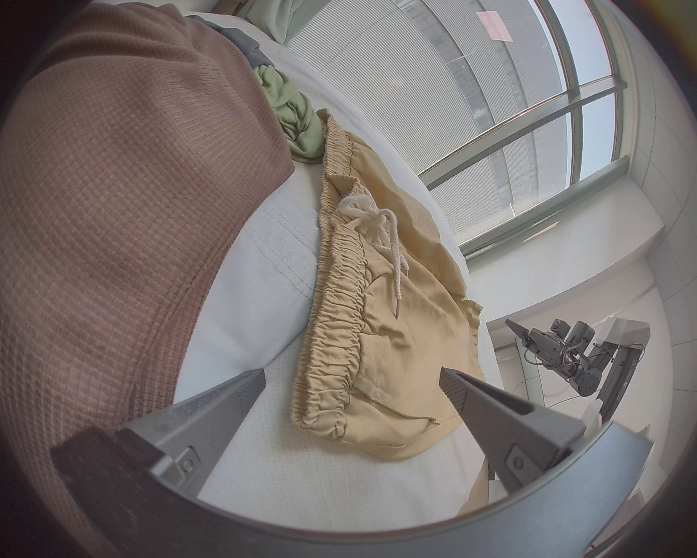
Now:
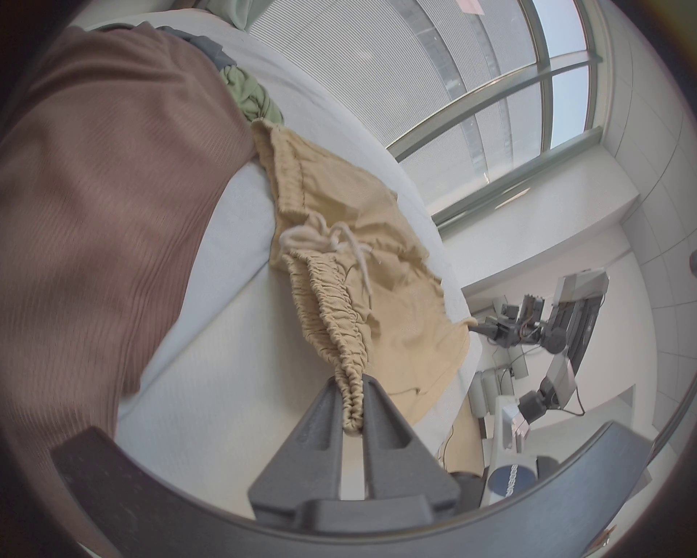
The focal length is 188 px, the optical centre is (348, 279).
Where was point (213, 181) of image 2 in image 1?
[222, 219]
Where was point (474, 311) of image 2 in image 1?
[497, 348]
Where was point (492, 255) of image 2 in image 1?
[519, 289]
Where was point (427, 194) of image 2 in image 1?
[454, 225]
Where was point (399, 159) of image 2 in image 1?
[429, 188]
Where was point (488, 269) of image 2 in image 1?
[514, 304]
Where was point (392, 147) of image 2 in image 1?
[423, 175]
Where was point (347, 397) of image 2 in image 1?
moved
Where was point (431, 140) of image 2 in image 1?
[461, 170]
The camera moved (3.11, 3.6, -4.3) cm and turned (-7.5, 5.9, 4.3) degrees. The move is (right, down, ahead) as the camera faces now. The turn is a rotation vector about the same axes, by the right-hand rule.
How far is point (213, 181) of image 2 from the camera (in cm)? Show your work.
Same point in image 1: (222, 219)
Lens distortion: too large to triangulate
Depth ≈ 9.5 cm
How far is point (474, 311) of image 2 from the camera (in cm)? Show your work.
Same point in image 1: (497, 348)
Lens distortion: too large to triangulate
Depth ≈ 224.1 cm
